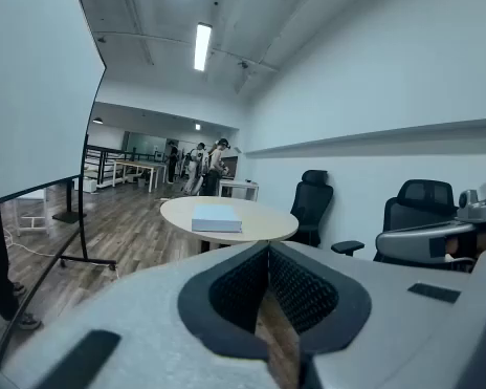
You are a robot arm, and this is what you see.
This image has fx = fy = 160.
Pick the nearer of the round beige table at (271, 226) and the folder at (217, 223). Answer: folder
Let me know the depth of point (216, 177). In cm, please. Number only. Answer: 312.3
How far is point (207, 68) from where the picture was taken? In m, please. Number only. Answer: 2.905
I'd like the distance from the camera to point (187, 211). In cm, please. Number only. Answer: 104.5
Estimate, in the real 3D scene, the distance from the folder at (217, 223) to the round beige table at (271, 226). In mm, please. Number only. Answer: 370
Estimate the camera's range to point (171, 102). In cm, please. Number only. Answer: 344.3
